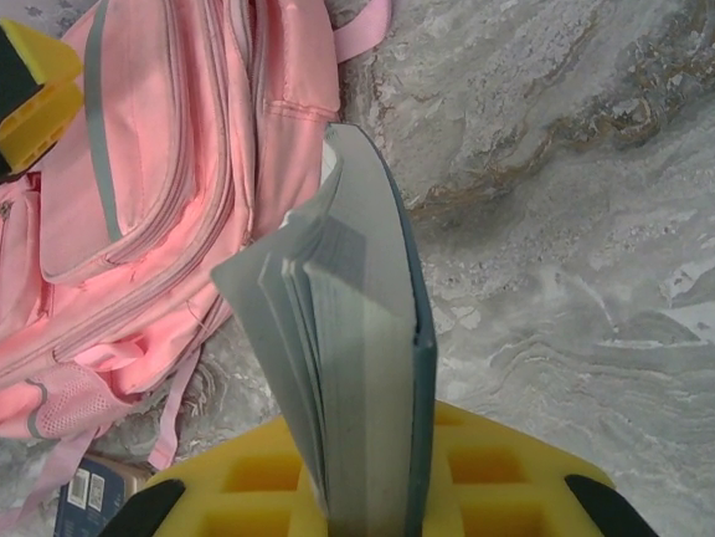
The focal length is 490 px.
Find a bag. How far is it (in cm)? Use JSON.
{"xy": [210, 52], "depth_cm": 30.4}
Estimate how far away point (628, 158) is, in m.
0.227
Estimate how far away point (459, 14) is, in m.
0.297
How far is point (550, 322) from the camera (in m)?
0.232
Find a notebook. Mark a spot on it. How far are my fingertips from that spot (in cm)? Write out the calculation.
Where the fingertips would meet: at (370, 423), depth ≈ 9.3 cm
Notebook: at (327, 295), depth ≈ 5.8 cm
Ahead = object depth - fingertip depth = 5.8 - 9.3 = -3.5 cm
Right of the fingertips ≈ -0.6 cm
Down from the fingertips ≈ -2.9 cm
Total distance = √(ahead² + right² + down²) = √((-3.5)² + (-0.6)² + (-2.9)²) = 4.6 cm
